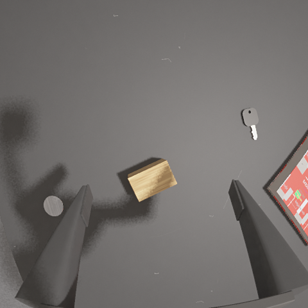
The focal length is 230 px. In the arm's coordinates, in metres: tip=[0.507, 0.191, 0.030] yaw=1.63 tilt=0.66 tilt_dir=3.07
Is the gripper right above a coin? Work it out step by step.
Coin: pixel (53, 205)
Going straight down, the gripper lands at: (151, 175)
Offset right in the image ≈ -0.112 m
Offset up in the image ≈ -0.036 m
Image right, in the arm's axes = (cos(yaw), sin(yaw)) = (cos(1.63), sin(1.63)) = (-0.059, 0.998)
Image up, in the arm's axes = (-sin(yaw), cos(yaw)) = (-0.998, -0.059)
Move = offset right × image right + offset up × image up = -0.112 × (-0.059, 0.998) + (-0.036) × (-0.998, -0.059) = (0.043, -0.110) m
Goal = tip + move = (0.507, 0.191) + (0.043, -0.110) = (0.550, 0.081) m
Length of the move = √(0.043² + (-0.110)²) = 0.118 m
Lined up (within 0.02 m)? 0.118 ≥ 0.02, so no
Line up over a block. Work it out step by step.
Block: pixel (151, 179)
Going straight down, the gripper lands at: (151, 175)
Offset right in the image ≈ 0.001 m
Offset up in the image ≈ -0.005 m
Image right, in the arm's axes = (cos(yaw), sin(yaw)) = (cos(1.63), sin(1.63)) = (-0.059, 0.998)
Image up, in the arm's axes = (-sin(yaw), cos(yaw)) = (-0.998, -0.059)
Move = offset right × image right + offset up × image up = 0.001 × (-0.059, 0.998) + (-0.005) × (-0.998, -0.059) = (0.005, 0.001) m
Goal = tip + move = (0.507, 0.191) + (0.005, 0.001) = (0.512, 0.192) m
Length of the move = √(0.005² + 0.001²) = 0.005 m
Lined up before the move (within 0.02 m)? 0.005 < 0.02, so yes
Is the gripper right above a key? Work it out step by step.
Key: pixel (250, 120)
Going straight down, the gripper lands at: (151, 175)
Offset right in the image ≈ 0.128 m
Offset up in the image ≈ 0.057 m
Image right, in the arm's axes = (cos(yaw), sin(yaw)) = (cos(1.63), sin(1.63)) = (-0.059, 0.998)
Image up, in the arm's axes = (-sin(yaw), cos(yaw)) = (-0.998, -0.059)
Move = offset right × image right + offset up × image up = 0.128 × (-0.059, 0.998) + 0.057 × (-0.998, -0.059) = (-0.064, 0.124) m
Goal = tip + move = (0.507, 0.191) + (-0.064, 0.124) = (0.443, 0.315) m
Length of the move = √((-0.064)² + 0.124²) = 0.140 m
Lined up (within 0.02 m)? 0.140 ≥ 0.02, so no
